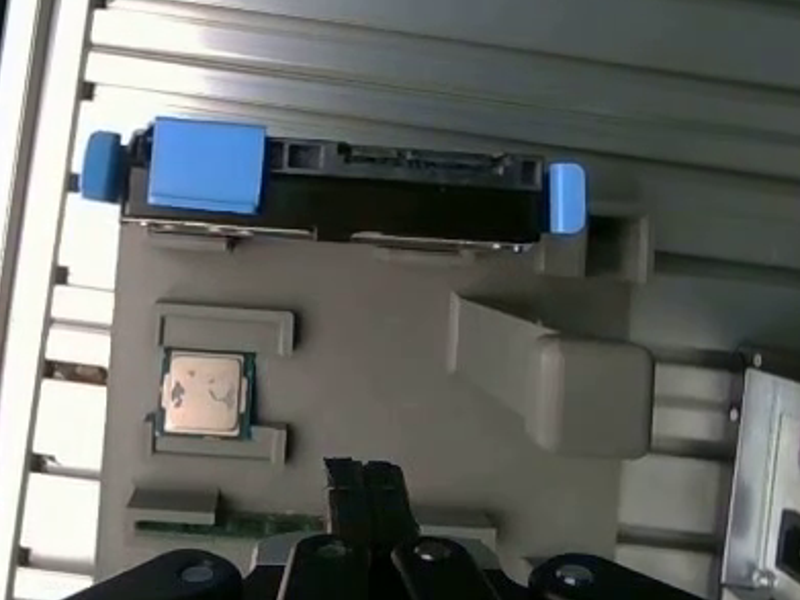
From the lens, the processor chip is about 32.8 cm away.
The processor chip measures 3.4 cm across.
